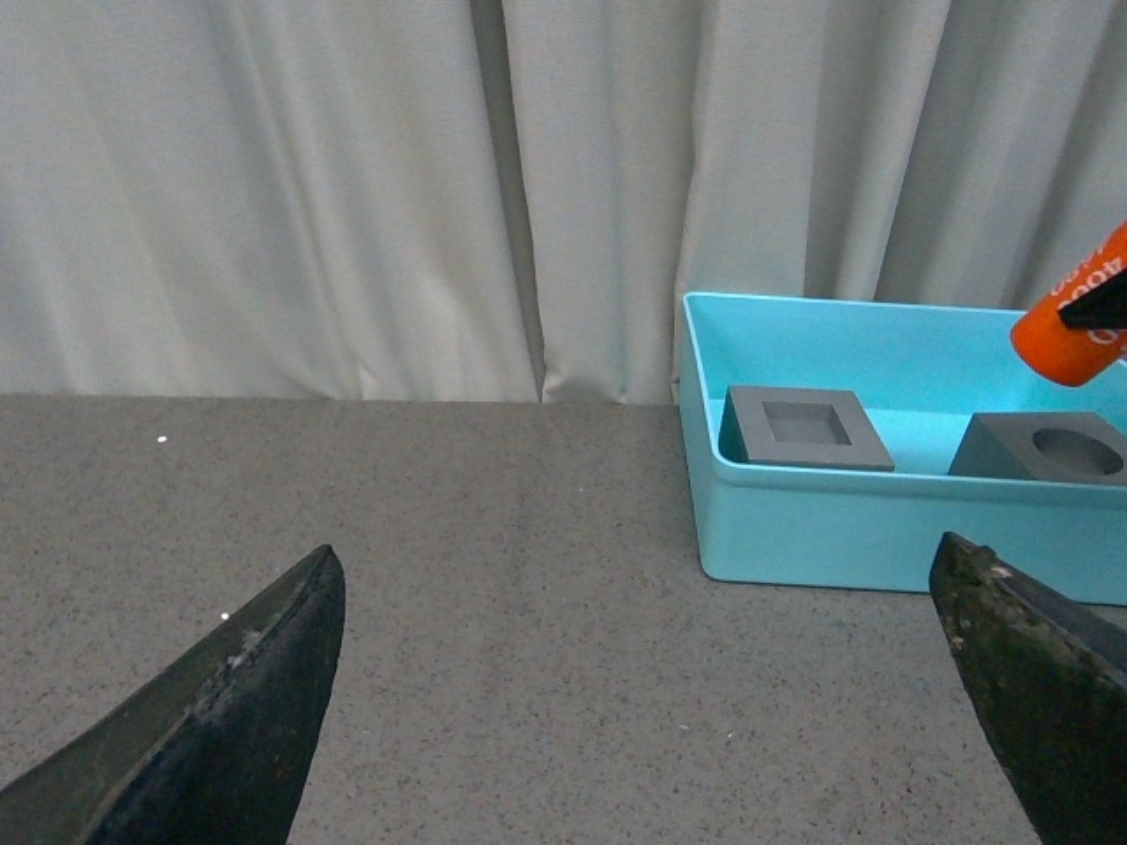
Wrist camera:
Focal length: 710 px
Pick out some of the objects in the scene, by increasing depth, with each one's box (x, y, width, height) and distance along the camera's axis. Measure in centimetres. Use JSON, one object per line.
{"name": "light blue box", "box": [680, 294, 447, 312], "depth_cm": 39.5}
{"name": "gray block with square hole", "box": [949, 412, 178, 74], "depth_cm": 46.8}
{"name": "gray block with square hole", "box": [720, 386, 175, 86], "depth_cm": 48.0}

